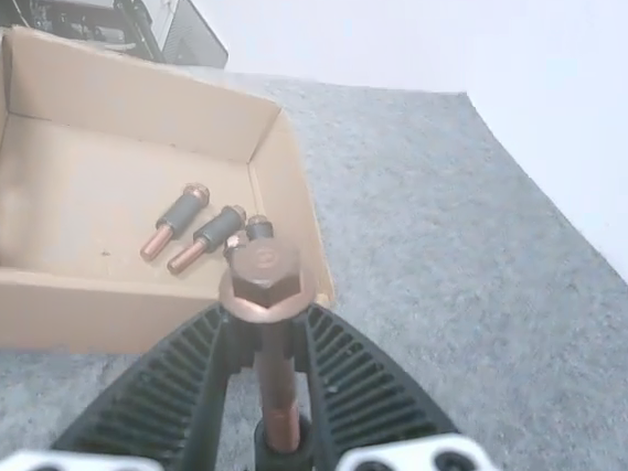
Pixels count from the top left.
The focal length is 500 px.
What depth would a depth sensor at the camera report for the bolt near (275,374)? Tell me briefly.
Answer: 13.0 cm from the camera.
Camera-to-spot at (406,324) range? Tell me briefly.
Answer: 38.6 cm.
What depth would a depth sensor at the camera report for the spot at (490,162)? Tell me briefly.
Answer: The spot at (490,162) sits about 60.6 cm away.
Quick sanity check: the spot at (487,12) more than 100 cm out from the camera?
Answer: No.
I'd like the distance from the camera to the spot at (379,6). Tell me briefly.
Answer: Roughly 70.3 cm.
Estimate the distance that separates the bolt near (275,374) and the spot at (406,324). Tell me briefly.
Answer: 27.0 cm
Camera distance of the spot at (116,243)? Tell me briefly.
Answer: Its depth is about 33.5 cm.
